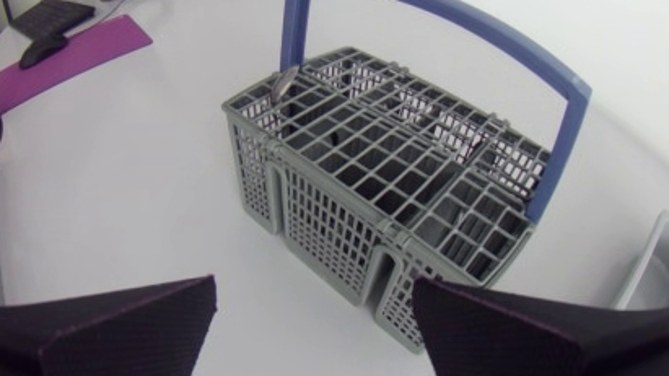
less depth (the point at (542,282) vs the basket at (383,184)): basket at (383,184)
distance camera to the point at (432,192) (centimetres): 22.1
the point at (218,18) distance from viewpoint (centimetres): 67.0
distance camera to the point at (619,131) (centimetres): 51.2
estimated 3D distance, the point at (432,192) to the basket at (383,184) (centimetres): 3.2
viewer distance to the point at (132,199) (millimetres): 344
